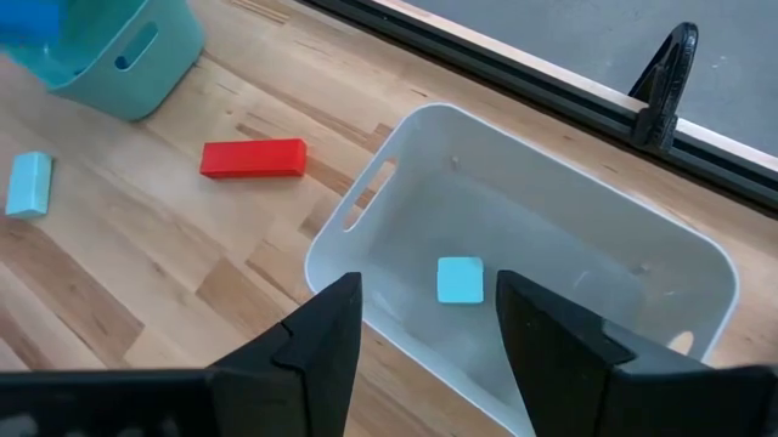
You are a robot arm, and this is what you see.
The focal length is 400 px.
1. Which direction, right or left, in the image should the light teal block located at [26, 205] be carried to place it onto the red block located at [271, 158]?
Right
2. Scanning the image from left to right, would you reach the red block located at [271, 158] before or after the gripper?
Before
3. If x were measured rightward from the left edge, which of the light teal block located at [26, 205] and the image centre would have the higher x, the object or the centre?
The centre
